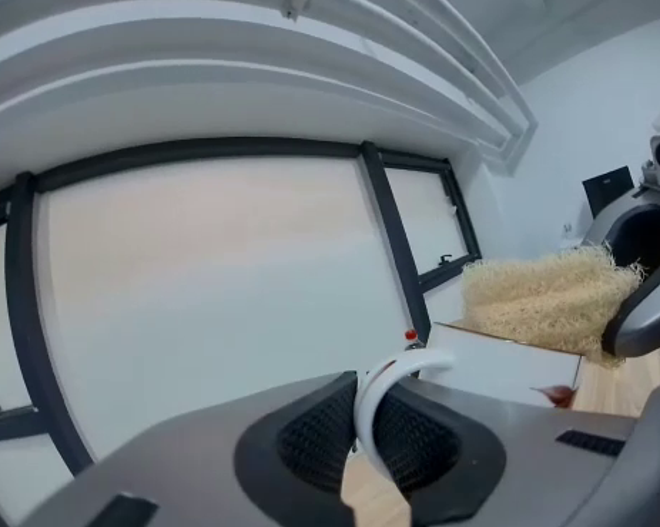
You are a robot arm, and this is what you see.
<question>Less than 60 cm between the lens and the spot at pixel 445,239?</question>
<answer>No</answer>
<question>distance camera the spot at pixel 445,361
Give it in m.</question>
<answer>0.087 m</answer>
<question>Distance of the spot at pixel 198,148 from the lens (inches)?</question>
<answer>30.5 in</answer>
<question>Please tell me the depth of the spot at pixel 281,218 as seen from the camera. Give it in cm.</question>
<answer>93.2 cm</answer>
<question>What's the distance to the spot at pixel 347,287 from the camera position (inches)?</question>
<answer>39.4 in</answer>
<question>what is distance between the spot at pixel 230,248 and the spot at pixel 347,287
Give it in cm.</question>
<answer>52.7 cm</answer>
